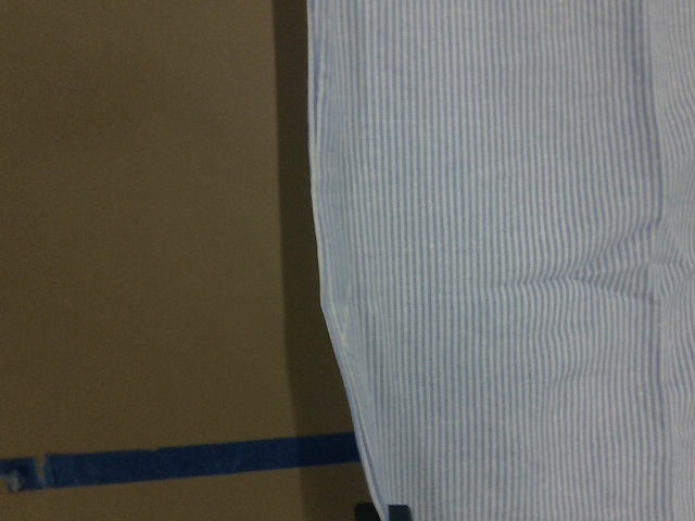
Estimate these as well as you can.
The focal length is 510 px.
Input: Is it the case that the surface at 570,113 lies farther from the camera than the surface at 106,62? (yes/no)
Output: Yes
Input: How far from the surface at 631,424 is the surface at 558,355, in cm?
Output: 3.9cm
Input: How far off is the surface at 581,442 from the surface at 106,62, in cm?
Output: 20.3cm
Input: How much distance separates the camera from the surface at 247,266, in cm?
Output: 16.2cm
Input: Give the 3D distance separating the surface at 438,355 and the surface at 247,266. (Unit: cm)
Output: 7.0cm
